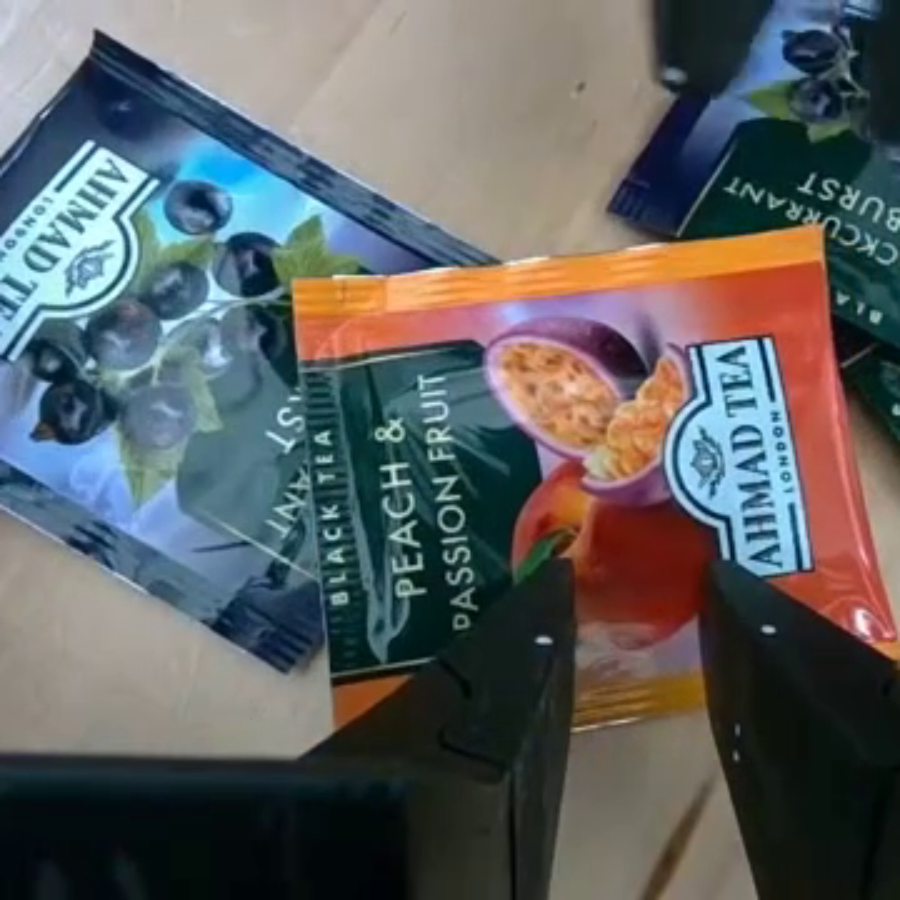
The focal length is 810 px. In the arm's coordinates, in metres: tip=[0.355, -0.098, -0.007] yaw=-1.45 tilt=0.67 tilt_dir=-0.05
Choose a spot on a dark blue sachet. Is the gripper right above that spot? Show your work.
Dark blue sachet: at (131, 351)
Going straight down, the gripper lands at: (612, 602)
Offset right in the image ≈ -0.066 m
Offset up in the image ≈ 0.031 m
Image right, in the arm's axes = (cos(yaw), sin(yaw)) = (cos(-1.45), sin(-1.45)) = (0.121, -0.993)
Image up, in the arm's axes = (-sin(yaw), cos(yaw)) = (0.993, 0.121)
Move = offset right * image right + offset up * image up = -0.066 * (0.121, -0.993) + 0.031 * (0.993, 0.121) = (0.023, 0.069) m
Goal = tip + move = (0.355, -0.098) + (0.023, 0.069) = (0.378, -0.029) m
Length of the move = sqrt(0.023^2 + 0.069^2) = 0.073 m
Lined up (within 0.02 m)? 0.073 >= 0.02, so no
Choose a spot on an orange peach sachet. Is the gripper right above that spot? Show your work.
Orange peach sachet: at (581, 476)
Going straight down, the gripper lands at: (612, 602)
Offset right in the image ≈ -0.006 m
Offset up in the image ≈ 0.014 m
Image right, in the arm's axes = (cos(yaw), sin(yaw)) = (cos(-1.45), sin(-1.45)) = (0.121, -0.993)
Image up, in the arm's axes = (-sin(yaw), cos(yaw)) = (0.993, 0.121)
Move = offset right * image right + offset up * image up = -0.006 * (0.121, -0.993) + 0.014 * (0.993, 0.121) = (0.013, 0.008) m
Goal = tip + move = (0.355, -0.098) + (0.013, 0.008) = (0.368, -0.090) m
Length of the move = sqrt(0.013^2 + 0.008^2) = 0.015 m
Lined up (within 0.02 m)? 0.015 < 0.02, so yes
